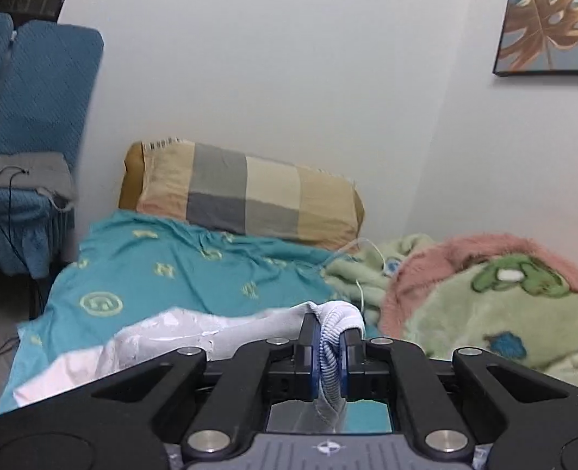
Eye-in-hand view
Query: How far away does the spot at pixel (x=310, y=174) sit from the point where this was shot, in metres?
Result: 1.321 metres.
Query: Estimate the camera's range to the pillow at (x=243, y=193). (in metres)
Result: The camera is 1.181 metres from the pillow at (x=243, y=193).
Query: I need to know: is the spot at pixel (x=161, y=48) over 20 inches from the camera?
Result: yes
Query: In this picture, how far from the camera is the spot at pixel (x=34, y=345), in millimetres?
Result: Somewhere near 438 millimetres.
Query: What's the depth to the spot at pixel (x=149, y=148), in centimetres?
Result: About 120.8 centimetres from the camera.
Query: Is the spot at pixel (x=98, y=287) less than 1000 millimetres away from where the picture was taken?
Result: yes
